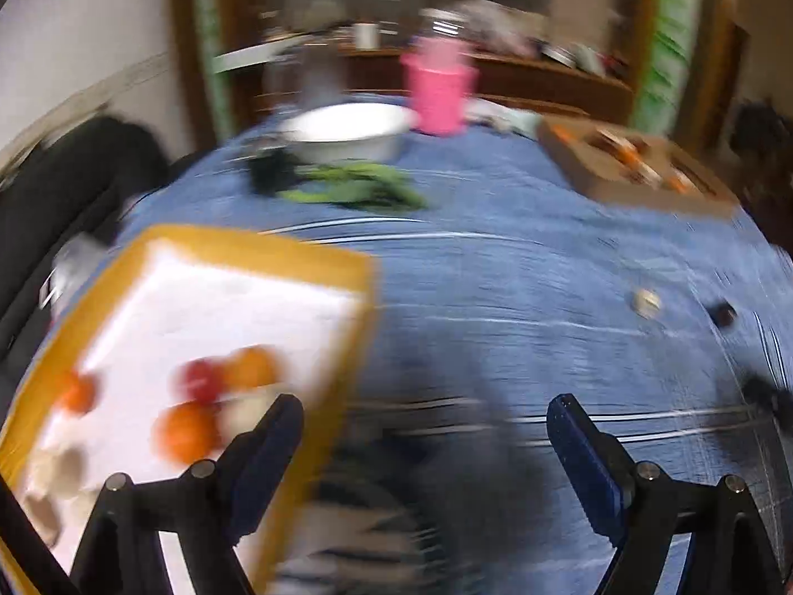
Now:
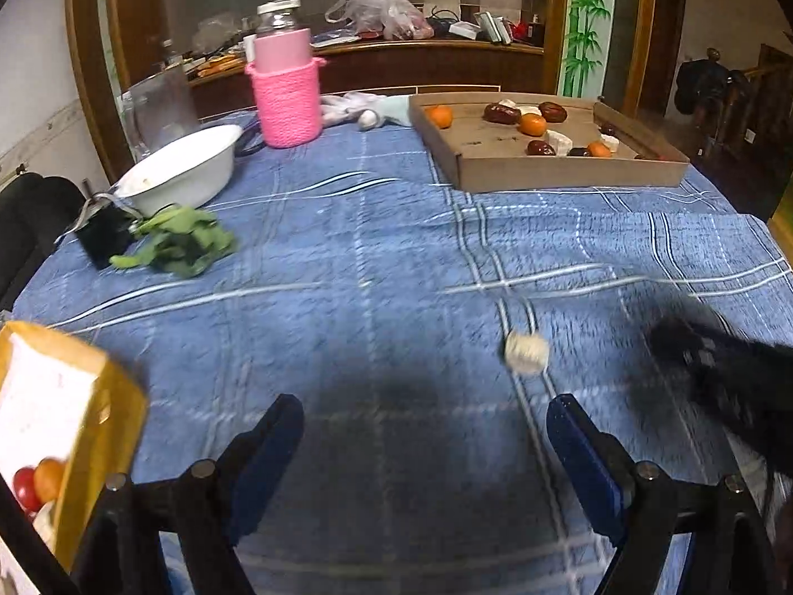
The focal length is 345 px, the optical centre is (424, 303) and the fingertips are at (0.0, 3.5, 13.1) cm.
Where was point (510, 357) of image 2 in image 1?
[641, 304]
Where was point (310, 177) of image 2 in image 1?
[466, 163]
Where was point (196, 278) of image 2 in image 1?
[407, 219]
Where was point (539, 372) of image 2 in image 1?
[653, 319]
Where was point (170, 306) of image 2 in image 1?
[388, 235]
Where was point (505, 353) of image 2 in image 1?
[635, 304]
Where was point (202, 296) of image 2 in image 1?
[423, 232]
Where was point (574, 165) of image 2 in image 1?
[663, 194]
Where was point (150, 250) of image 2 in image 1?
[348, 191]
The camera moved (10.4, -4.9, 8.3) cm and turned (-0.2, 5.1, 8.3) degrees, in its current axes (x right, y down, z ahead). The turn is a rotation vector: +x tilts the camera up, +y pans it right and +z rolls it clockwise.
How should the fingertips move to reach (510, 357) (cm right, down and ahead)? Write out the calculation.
In image 1: (641, 304)
Lens distortion: too large to triangulate
Depth by eye ≈ 16.0 cm
Right of the camera = (x - centre x) × depth / focal length = (510 - 424) × 16.0 / 345 = 4.0 cm
Down from the camera = (y - centre y) × depth / focal length = (357 - 303) × 16.0 / 345 = 2.5 cm
Offset = (right, down, depth) - fingertips = (4.0, 2.5, 16.0) - (0.0, 3.5, 13.1) = (4.0, -1.0, 2.9) cm
Between the fingers? no
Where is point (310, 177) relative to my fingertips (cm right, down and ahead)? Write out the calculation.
In image 1: (466, 163)
Lens distortion: too large to triangulate
Depth by eye ≈ 30.2 cm
Right of the camera ≈ -10.9 cm
Down from the camera ≈ -12.1 cm
Offset = (right, down, depth) - fingertips = (-10.9, -12.1, 30.2) - (0.0, 3.5, 13.1) = (-10.9, -15.6, 17.1) cm
Between the fingers? no
